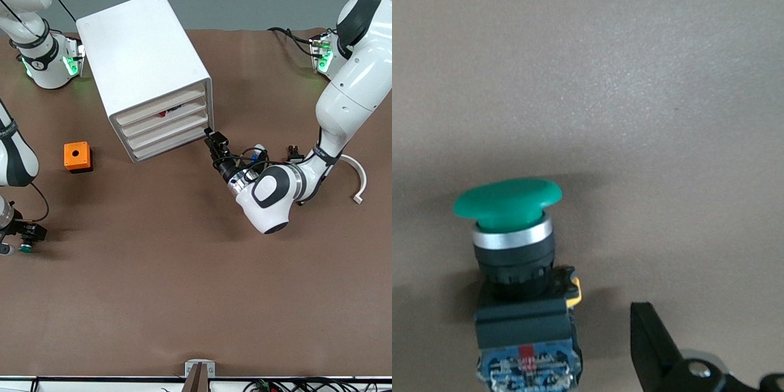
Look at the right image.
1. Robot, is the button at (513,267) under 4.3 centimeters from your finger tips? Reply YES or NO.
YES
